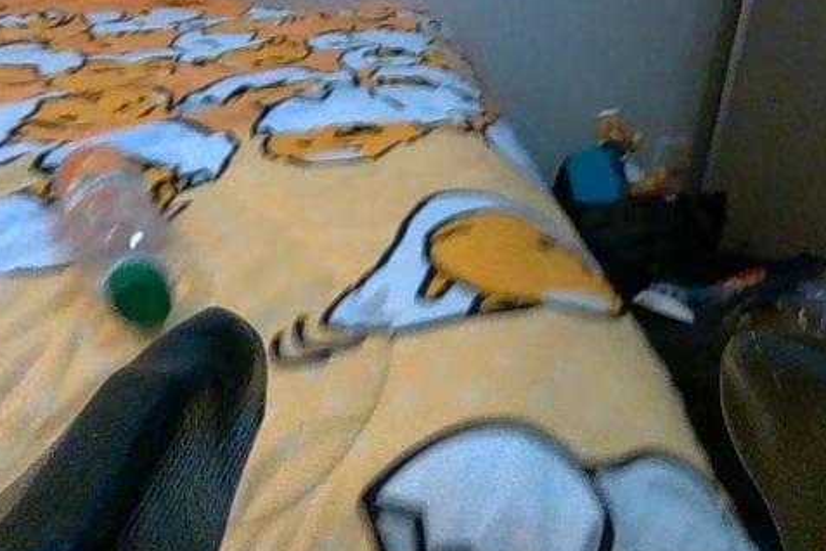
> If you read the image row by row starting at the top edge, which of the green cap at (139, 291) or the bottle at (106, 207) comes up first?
the bottle
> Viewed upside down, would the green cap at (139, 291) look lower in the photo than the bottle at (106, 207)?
no
